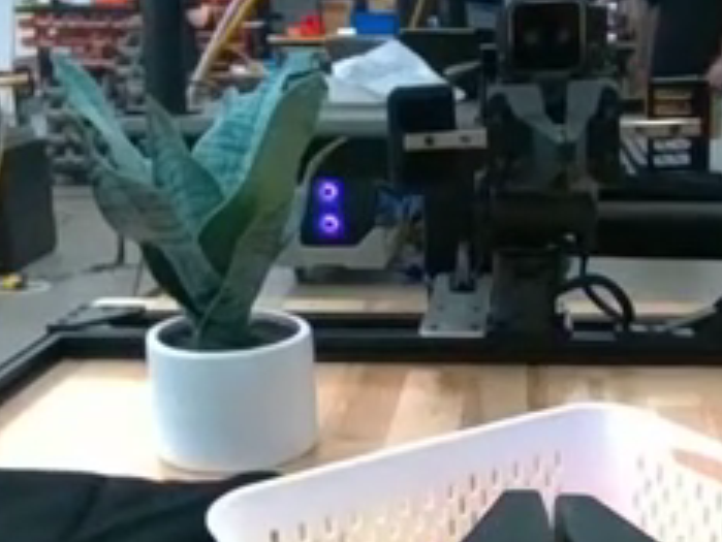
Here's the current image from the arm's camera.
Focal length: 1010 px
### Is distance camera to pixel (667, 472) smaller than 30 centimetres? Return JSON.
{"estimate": false}

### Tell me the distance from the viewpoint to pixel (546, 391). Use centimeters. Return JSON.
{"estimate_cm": 71.7}

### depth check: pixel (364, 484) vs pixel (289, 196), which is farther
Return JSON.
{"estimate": "pixel (289, 196)"}

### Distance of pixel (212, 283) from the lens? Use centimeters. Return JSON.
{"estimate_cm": 62.0}

